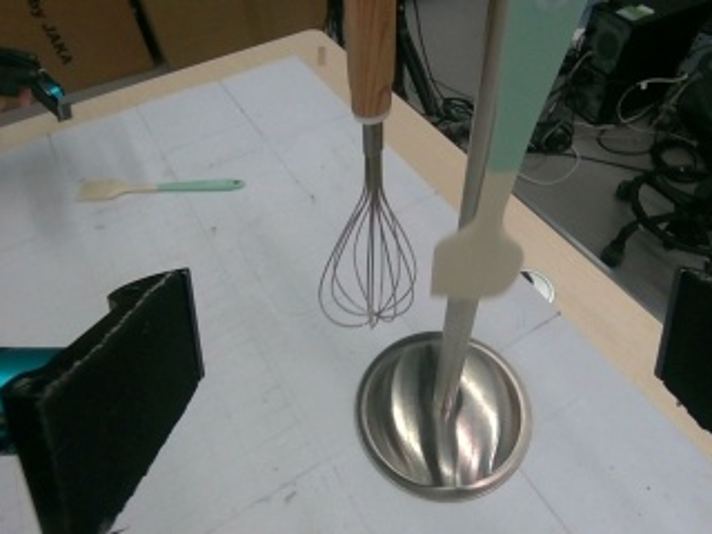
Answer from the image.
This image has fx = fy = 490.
**Question:** Depth reading at pixel 479,441, in centimeters? Tell me briefly.
**Answer:** Pixel 479,441 appears at a camera distance of 38.1 cm.

**Question:** Does the camera see the stand @ 443,417 from a shorter distance than pixel 210,190? Write 1 for yes and 0 for no.
**Answer:** 1

**Question:** depth check: pixel 339,512 vs pixel 648,199, which is farther
Tell me briefly.
**Answer:** Comparing pixel 339,512 with pixel 648,199, the object at greater depth is pixel 648,199.

**Question:** How do pixel 577,58 and pixel 105,310 compare, which is closer to the camera? Tell me briefly.
**Answer:** Looking at pixel 577,58 and pixel 105,310, what sits nearer the lens is pixel 105,310.

**Question:** Camera-to-pixel 463,43 range, in centimeters? Tell me briefly.
**Answer:** Pixel 463,43 is at a depth of 204.5 cm.

